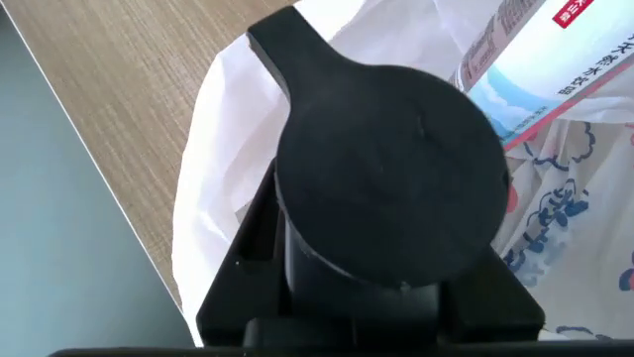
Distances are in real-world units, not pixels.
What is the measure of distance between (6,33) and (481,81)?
337mm

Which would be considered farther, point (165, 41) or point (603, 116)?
point (165, 41)

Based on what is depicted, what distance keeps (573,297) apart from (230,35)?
0.293 metres

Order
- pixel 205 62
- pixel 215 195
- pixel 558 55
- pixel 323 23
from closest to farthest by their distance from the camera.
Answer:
pixel 558 55, pixel 215 195, pixel 323 23, pixel 205 62

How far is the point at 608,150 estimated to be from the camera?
181 millimetres

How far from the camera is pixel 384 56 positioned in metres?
0.200

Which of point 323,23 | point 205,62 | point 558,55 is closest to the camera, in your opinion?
point 558,55

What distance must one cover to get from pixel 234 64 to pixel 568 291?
0.224 meters

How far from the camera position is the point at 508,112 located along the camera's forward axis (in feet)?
0.504

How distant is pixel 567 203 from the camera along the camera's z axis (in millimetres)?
194

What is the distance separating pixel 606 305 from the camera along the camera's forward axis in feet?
0.551

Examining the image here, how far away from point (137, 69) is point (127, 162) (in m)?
0.077

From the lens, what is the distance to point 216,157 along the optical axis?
161 mm

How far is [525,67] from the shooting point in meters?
0.131

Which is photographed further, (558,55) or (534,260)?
(534,260)

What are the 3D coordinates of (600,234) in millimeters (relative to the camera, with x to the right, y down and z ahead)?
(160, 33, 179)

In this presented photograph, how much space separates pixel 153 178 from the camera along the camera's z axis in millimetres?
211

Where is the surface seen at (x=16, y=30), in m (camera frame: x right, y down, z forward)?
(-0.232, -0.113, 0.245)

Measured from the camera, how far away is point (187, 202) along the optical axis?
14.0 centimetres

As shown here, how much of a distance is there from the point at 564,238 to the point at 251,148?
195 millimetres

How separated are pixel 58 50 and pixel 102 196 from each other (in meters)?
0.123

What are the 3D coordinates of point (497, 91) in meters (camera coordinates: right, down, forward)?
(0.084, -0.039, 0.147)

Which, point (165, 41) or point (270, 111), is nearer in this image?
point (270, 111)
